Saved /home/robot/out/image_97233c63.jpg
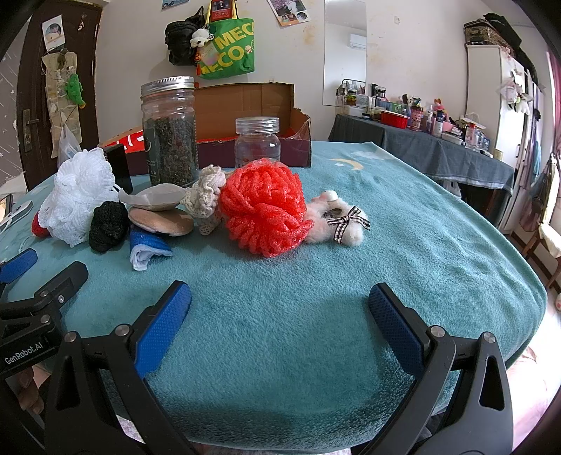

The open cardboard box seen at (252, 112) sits 482 mm from the camera.
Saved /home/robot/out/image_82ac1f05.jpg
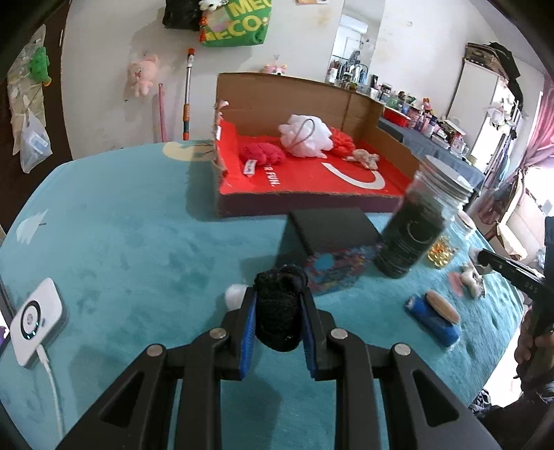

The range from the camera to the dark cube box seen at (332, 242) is 135 mm.
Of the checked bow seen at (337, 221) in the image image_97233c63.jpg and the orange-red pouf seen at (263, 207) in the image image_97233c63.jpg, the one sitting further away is the checked bow.
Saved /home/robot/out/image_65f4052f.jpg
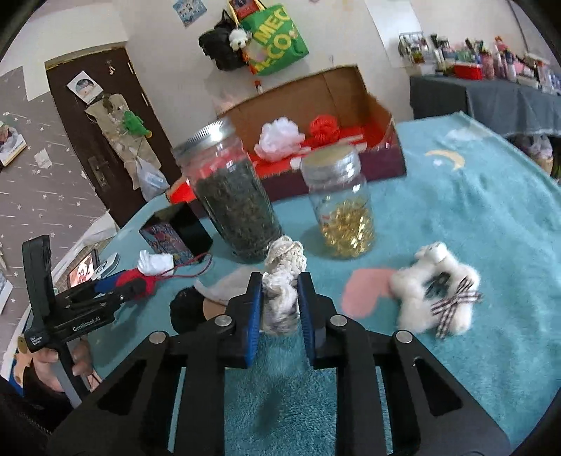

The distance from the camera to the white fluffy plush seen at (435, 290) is 98 mm.
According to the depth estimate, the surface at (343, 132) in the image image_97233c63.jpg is 1133 mm from the camera.
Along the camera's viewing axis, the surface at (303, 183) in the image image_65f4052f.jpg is 254 mm out.
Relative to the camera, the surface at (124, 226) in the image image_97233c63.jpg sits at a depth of 142 mm.
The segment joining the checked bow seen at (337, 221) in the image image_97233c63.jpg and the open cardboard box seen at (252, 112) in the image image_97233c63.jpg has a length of 441 mm.
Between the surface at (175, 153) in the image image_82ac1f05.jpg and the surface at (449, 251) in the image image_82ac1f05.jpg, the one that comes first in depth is the surface at (449, 251) in the image image_82ac1f05.jpg.
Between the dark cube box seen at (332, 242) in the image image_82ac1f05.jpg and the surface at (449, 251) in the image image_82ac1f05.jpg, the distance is 207 mm.
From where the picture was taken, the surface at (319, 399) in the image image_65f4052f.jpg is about 87 mm away.
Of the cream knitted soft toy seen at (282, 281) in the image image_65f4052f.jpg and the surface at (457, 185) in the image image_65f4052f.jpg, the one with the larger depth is the surface at (457, 185) in the image image_65f4052f.jpg.
